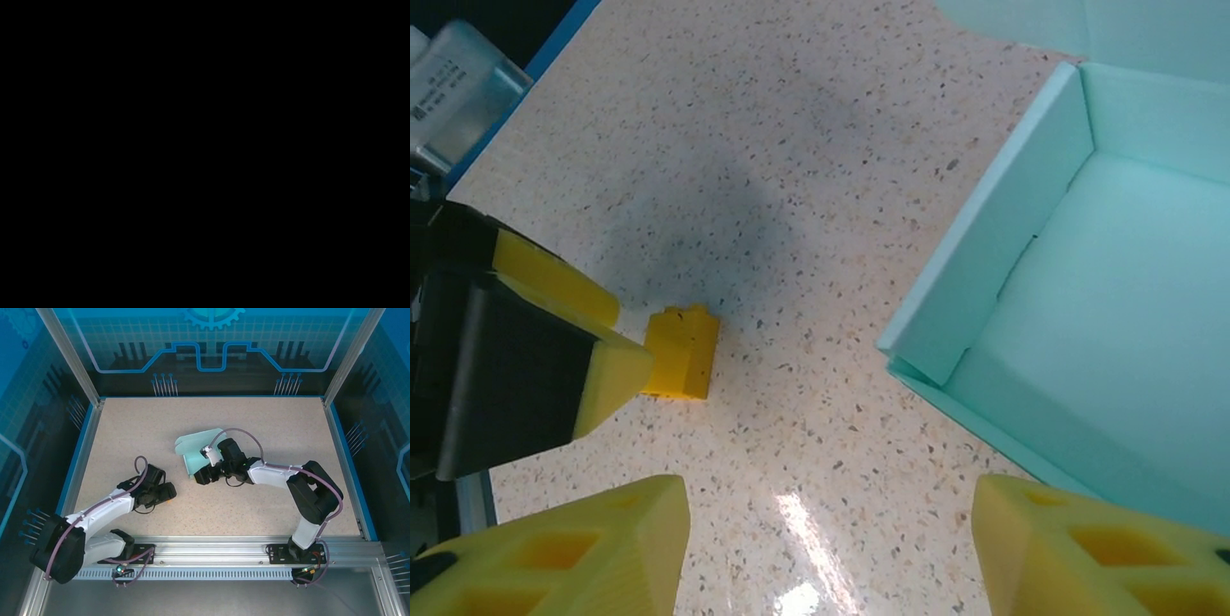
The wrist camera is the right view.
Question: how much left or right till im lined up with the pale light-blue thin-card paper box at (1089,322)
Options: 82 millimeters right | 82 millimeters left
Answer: 82 millimeters right

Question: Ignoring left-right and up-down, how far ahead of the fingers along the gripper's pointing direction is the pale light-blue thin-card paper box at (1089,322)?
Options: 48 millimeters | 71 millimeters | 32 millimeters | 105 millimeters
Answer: 71 millimeters

